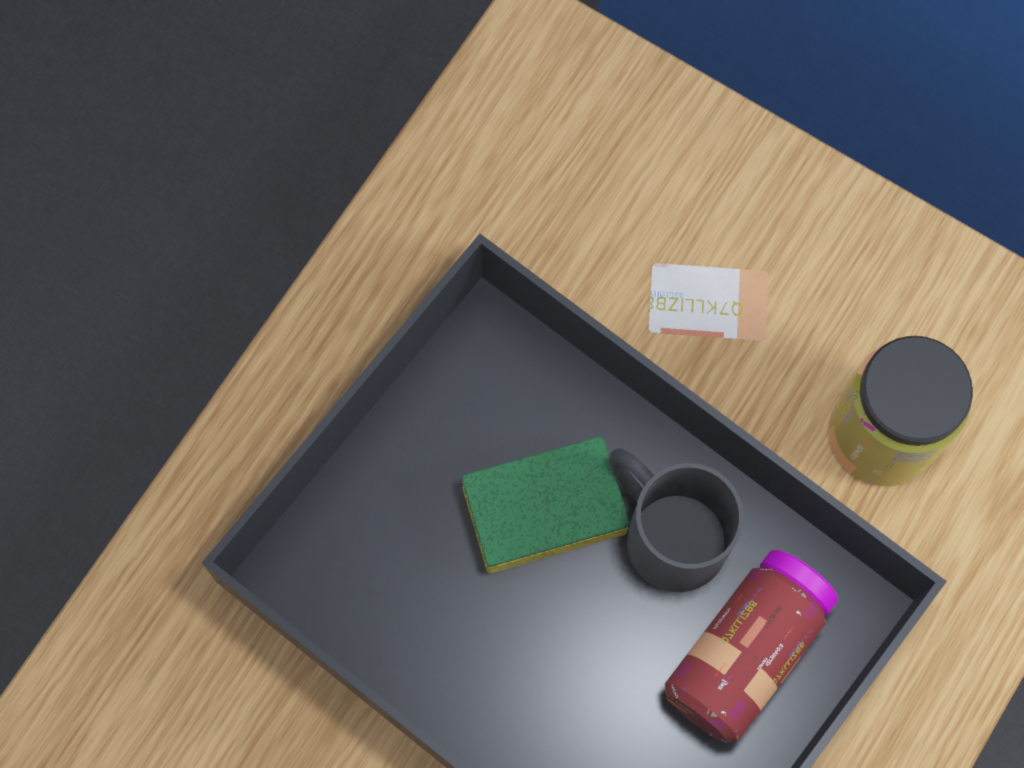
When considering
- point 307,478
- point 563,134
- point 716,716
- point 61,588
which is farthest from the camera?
point 61,588

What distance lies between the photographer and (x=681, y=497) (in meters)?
1.38

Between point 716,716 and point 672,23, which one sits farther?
point 672,23

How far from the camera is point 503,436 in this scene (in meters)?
1.39

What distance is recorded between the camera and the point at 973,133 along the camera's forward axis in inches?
66.28

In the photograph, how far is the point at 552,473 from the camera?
1.35 m

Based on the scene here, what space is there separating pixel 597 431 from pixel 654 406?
0.05 m

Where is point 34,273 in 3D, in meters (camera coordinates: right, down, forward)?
(-0.527, -0.122, 2.135)

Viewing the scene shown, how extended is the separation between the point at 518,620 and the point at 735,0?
655 millimetres

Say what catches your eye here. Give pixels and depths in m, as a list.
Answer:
- card (708, 302): 1.426 m
- jar (751, 646): 1.292 m

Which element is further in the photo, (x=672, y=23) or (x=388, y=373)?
(x=672, y=23)

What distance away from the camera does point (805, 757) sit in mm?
1277

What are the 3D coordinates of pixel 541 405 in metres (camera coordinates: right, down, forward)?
(0.021, 0.016, 1.401)

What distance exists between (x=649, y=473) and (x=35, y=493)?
97.2cm

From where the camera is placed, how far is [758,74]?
1820 mm

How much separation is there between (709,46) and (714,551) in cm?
63.7

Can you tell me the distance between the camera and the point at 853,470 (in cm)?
137.6

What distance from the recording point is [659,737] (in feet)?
4.38
